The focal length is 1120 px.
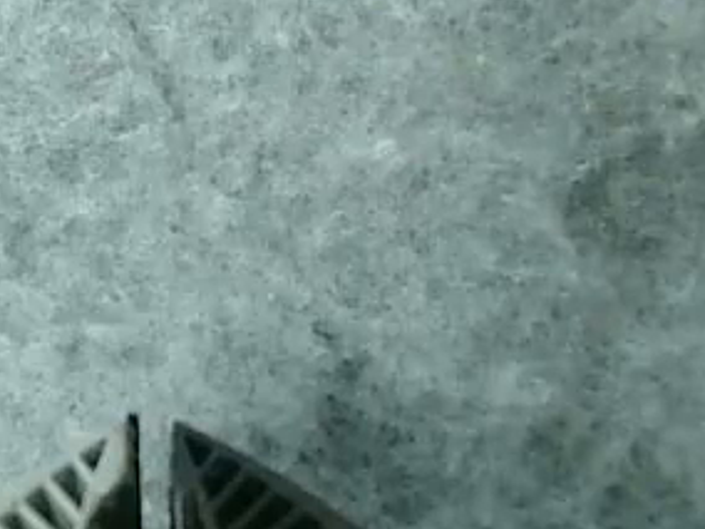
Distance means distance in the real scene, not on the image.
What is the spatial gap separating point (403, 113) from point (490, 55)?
0.053 ft

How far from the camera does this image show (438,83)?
17.8cm

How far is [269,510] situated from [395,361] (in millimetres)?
57

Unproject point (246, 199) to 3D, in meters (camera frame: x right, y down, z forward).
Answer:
(-0.017, -0.010, 0.175)

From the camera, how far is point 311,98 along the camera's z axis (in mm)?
178

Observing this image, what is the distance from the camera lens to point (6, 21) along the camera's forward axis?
18.2 centimetres

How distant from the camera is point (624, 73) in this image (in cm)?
17.7

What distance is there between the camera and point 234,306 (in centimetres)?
17.2

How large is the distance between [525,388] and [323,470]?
0.03m

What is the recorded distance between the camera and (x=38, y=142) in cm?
17.8

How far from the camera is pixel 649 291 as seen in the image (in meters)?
0.17

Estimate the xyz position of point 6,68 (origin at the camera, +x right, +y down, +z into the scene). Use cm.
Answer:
(-5.6, -3.2, 18.0)

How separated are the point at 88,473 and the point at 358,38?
8.9cm

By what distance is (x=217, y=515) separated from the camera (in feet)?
0.38

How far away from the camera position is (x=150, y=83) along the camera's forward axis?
179 millimetres

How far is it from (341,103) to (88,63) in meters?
0.04

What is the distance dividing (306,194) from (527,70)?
1.54 inches

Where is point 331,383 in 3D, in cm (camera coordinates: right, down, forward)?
(-0.3, 1.8, 16.9)
